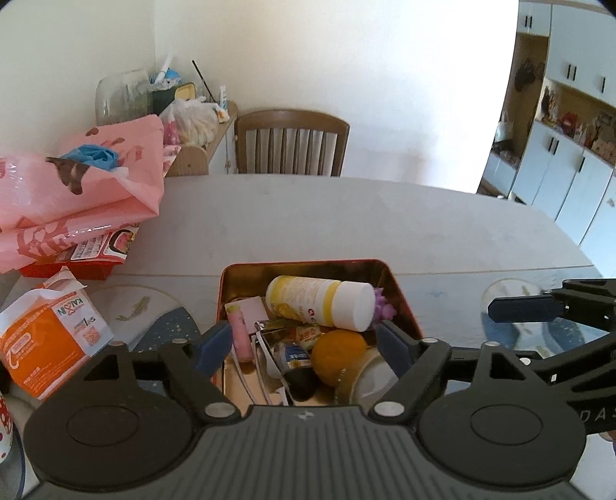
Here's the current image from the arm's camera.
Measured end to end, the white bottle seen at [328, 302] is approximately eleven centimetres.
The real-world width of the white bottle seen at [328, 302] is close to four centimetres.
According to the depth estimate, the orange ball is twenty-four centimetres from the camera.
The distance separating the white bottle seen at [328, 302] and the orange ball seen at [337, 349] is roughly four centimetres.
